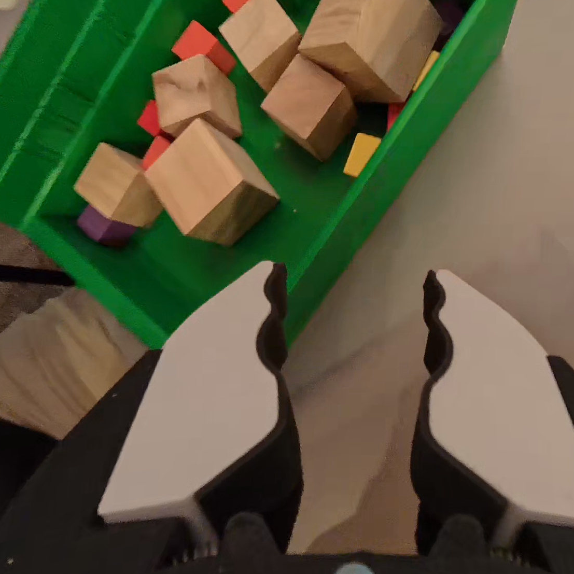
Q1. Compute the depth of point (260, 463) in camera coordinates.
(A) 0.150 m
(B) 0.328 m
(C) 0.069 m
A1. C

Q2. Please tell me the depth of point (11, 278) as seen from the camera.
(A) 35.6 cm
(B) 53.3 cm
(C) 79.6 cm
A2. C

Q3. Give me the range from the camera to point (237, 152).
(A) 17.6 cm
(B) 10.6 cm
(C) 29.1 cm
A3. C

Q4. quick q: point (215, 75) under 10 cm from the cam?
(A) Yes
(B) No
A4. B

